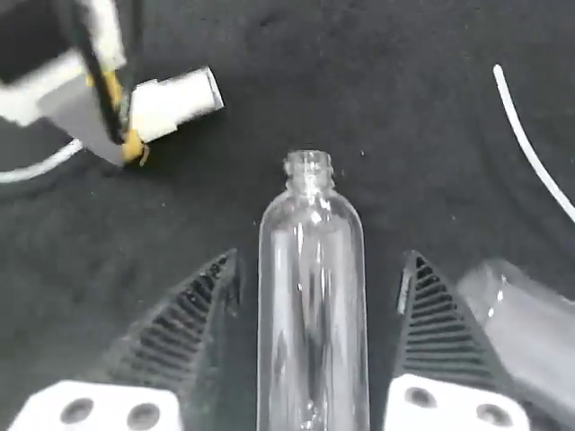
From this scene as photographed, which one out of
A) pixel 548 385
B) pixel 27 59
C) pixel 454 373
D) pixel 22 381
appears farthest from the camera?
pixel 22 381

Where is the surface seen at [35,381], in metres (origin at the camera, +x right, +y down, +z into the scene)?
(-0.109, 0.075, 0.180)

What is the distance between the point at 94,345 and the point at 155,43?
14.9 cm

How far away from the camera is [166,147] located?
19.8 centimetres

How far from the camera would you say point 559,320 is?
14.6 cm

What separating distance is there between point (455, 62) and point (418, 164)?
0.056 meters

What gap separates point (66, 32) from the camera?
0.118m

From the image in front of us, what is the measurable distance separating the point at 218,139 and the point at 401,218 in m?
0.094

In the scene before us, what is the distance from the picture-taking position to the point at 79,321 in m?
0.184

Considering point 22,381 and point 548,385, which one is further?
point 22,381

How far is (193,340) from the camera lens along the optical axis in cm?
9.7

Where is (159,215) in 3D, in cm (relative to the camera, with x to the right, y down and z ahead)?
(-5.8, 0.2, 19.2)

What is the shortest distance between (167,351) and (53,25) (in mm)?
95

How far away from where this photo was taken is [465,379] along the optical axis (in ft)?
0.271

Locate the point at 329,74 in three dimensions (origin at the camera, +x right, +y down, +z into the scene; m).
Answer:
(0.023, -0.068, 0.202)

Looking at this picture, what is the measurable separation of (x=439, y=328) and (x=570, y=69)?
6.77 inches

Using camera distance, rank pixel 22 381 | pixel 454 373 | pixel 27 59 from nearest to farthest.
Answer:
pixel 454 373 → pixel 27 59 → pixel 22 381

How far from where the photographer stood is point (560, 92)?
194 mm

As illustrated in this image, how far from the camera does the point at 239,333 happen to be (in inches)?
7.12

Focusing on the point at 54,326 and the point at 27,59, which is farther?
the point at 54,326

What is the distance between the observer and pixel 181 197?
19.3 centimetres

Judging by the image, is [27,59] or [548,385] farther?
[548,385]

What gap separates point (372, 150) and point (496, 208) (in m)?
0.061
